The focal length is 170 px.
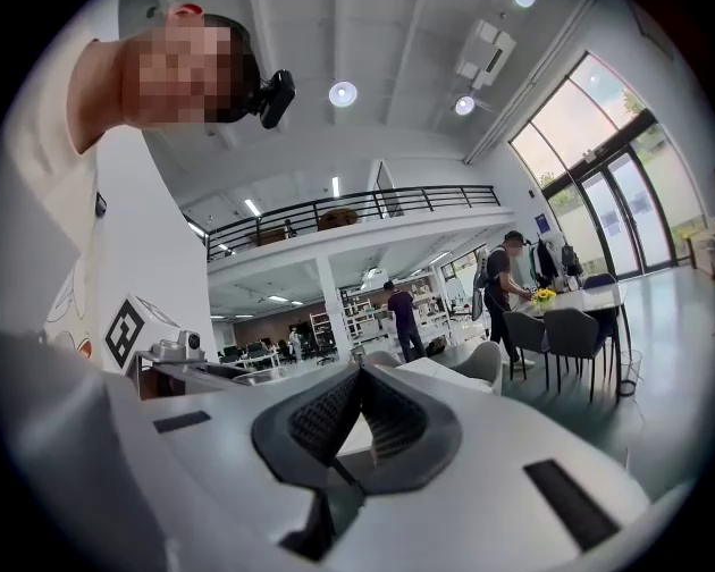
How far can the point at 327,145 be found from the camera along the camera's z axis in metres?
3.996

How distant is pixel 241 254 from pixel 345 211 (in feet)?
8.135

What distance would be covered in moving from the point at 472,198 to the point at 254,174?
20.846 ft

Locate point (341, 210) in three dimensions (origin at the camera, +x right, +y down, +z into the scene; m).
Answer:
(-0.392, -1.787, 3.817)

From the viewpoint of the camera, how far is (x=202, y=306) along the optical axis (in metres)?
1.066

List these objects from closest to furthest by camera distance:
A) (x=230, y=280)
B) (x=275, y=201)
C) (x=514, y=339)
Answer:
(x=514, y=339) → (x=230, y=280) → (x=275, y=201)

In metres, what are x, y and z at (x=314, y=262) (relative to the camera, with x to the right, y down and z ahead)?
(-0.849, -0.464, 3.325)

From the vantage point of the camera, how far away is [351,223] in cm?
390.5

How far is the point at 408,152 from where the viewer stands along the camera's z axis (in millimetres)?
4319

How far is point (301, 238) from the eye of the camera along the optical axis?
309.4 cm

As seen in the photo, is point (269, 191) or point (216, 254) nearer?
point (216, 254)

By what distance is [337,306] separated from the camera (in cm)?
299.7

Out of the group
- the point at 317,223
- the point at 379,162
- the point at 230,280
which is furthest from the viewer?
the point at 379,162

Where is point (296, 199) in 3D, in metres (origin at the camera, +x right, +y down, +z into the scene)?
(-2.470, -3.509, 6.240)

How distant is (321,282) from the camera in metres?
3.083

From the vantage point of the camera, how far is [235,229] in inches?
135.44

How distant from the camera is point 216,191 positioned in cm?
359.0

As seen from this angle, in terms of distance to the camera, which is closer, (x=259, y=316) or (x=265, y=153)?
(x=265, y=153)

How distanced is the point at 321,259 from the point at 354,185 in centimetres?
460.2

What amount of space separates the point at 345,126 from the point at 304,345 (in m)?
7.883

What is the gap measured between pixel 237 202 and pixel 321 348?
658.7 centimetres

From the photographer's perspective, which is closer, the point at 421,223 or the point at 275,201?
the point at 421,223

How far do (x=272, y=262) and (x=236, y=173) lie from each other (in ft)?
10.827
